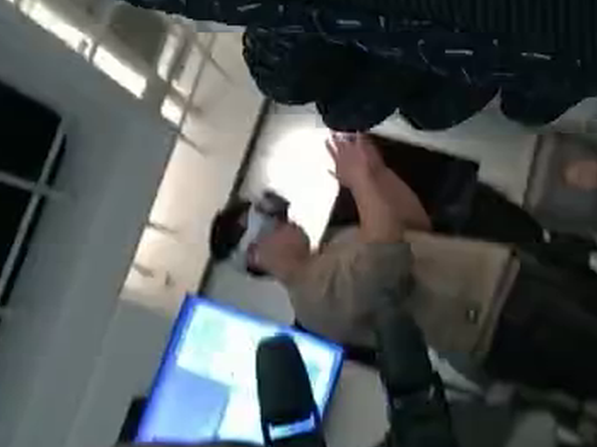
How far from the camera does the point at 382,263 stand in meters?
1.36

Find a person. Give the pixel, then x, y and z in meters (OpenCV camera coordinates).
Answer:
[442,280], at (0.283, 0.111, 1.332)

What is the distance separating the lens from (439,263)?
4.455ft

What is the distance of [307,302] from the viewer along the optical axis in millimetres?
1462

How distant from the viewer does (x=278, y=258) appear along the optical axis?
1530mm

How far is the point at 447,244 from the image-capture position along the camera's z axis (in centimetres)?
136.5
